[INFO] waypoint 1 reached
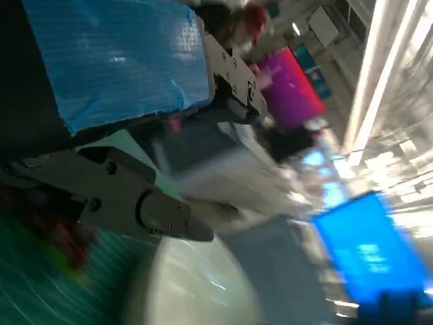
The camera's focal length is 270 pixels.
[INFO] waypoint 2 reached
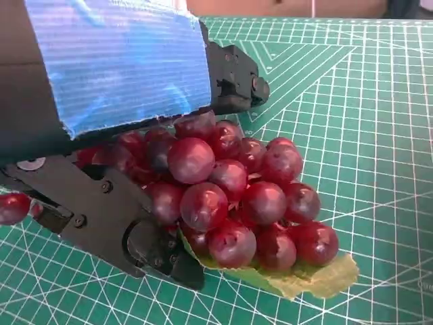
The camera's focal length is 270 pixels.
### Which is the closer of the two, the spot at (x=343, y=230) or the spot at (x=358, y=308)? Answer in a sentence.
Of the spot at (x=343, y=230) and the spot at (x=358, y=308), the camera is closer to the spot at (x=358, y=308).

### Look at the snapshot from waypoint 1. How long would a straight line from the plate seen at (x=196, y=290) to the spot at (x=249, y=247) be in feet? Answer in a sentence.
In the real scene, the plate seen at (x=196, y=290) and the spot at (x=249, y=247) are separated by 2.8 ft, point to point.

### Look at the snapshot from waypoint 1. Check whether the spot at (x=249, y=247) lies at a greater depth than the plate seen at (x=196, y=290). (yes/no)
Yes

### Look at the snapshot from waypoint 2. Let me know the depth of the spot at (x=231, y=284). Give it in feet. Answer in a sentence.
Along the camera's viewing axis, the spot at (x=231, y=284) is 0.5 ft out.

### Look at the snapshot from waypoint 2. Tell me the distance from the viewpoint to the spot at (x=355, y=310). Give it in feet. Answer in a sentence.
The camera sees the spot at (x=355, y=310) at a depth of 0.4 ft.

